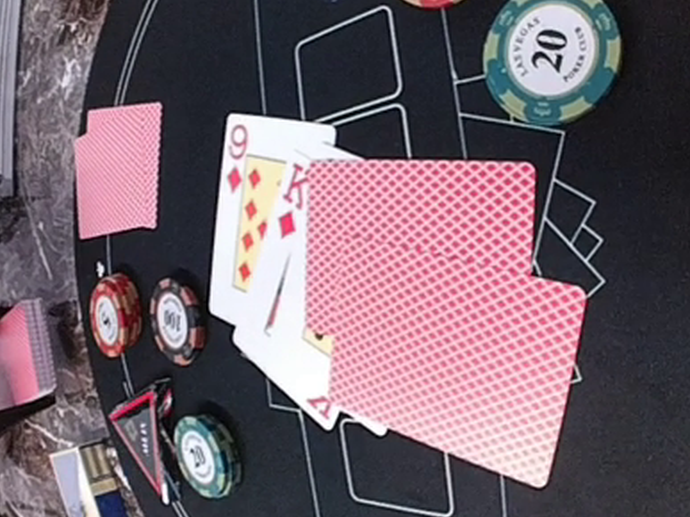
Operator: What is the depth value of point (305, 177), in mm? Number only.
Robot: 224
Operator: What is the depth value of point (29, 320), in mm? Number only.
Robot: 370
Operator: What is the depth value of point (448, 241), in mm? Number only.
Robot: 185
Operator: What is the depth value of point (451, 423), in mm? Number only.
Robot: 189
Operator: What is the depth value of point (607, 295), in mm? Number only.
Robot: 153
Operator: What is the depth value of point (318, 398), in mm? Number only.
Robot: 228
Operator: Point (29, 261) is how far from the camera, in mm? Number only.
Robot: 440
